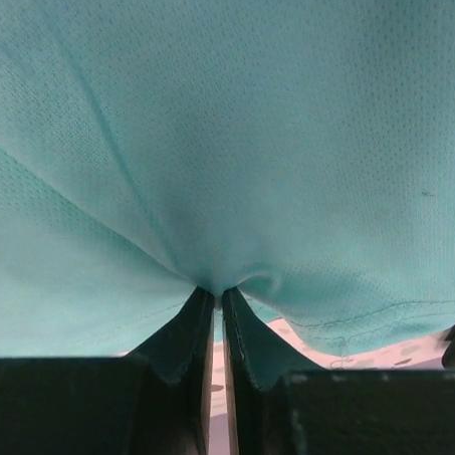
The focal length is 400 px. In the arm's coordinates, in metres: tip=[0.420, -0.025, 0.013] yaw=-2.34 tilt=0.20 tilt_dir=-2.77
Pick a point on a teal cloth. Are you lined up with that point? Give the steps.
Teal cloth: pixel (104, 155)
Spot straight below the gripper: (214, 276)
Offset right in the picture ≈ -0.027 m
Offset up in the picture ≈ 0.063 m
Picture right, in the arm's axes = (cos(yaw), sin(yaw)) = (cos(-2.34), sin(-2.34)) = (-0.696, -0.718)
Picture up, in the arm's axes = (-sin(yaw), cos(yaw)) = (0.718, -0.696)
Move = offset right * picture right + offset up * picture up = -0.027 * (-0.696, -0.718) + 0.063 * (0.718, -0.696) = (0.064, -0.024) m
Target = tip + move = (0.420, -0.025) + (0.064, -0.024) = (0.484, -0.049) m
Length of the move = sqrt(0.064^2 + (-0.024)^2) = 0.068 m
Lined up (within 0.02 m)? 0.068 >= 0.02, so no
